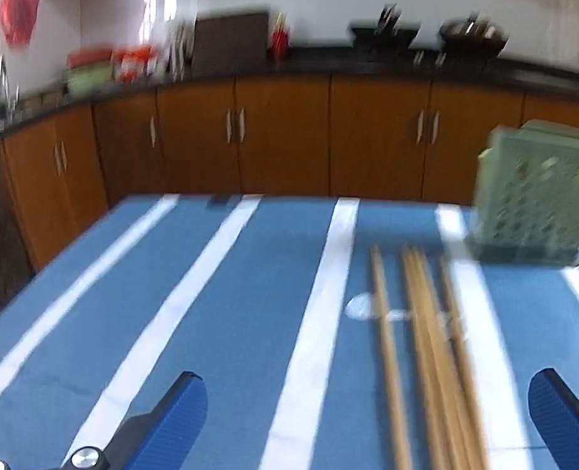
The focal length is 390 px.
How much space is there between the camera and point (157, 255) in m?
0.425

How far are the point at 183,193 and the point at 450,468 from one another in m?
1.761

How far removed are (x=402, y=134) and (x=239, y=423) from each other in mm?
1421

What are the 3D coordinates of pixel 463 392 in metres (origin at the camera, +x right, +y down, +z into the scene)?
(0.113, 0.105, 0.224)

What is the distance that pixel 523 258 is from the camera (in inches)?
14.11

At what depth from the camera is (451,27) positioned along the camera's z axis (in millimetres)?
1430

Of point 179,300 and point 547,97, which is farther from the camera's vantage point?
point 547,97

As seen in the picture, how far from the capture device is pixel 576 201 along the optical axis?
315 millimetres

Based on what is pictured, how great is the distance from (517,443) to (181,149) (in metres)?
1.721

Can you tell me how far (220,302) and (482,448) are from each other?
24.1 centimetres

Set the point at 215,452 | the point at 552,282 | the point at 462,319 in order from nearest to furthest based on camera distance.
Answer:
the point at 215,452 → the point at 462,319 → the point at 552,282

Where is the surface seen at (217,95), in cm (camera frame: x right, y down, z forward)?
(-32.0, -58.4, 154.4)

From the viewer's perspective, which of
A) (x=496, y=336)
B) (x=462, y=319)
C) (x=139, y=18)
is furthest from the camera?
(x=139, y=18)

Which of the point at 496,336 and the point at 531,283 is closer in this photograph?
the point at 496,336

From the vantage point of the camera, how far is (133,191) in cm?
185.6

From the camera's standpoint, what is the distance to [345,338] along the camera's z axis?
28.6cm

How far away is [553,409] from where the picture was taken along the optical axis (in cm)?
7.8

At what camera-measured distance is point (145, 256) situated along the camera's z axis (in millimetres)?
424

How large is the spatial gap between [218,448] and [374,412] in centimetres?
10.0

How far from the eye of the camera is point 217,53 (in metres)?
1.944

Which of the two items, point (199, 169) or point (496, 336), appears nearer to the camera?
point (496, 336)

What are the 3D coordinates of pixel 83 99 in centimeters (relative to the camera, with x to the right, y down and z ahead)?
(-104.5, -66.9, 163.8)

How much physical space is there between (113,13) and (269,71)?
1.482 meters
